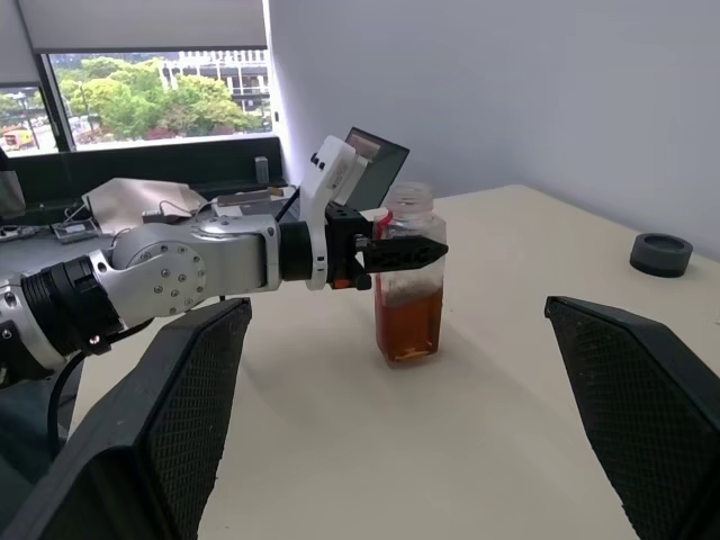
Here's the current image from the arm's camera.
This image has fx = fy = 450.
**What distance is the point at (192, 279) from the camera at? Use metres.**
0.304

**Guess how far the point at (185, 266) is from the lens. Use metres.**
0.299

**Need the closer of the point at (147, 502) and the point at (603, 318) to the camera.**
point at (147, 502)

